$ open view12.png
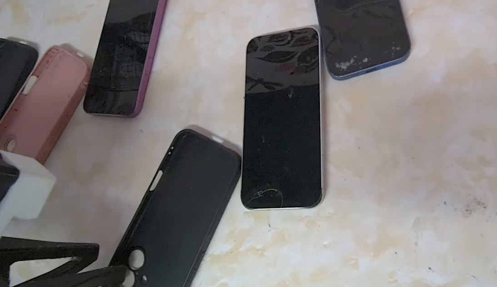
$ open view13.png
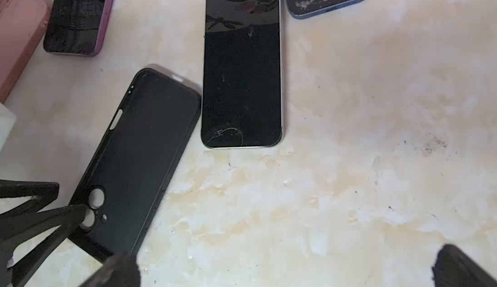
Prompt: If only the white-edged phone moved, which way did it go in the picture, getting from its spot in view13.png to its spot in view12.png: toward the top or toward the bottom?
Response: Toward the bottom

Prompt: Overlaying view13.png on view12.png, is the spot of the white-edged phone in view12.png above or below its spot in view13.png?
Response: Below

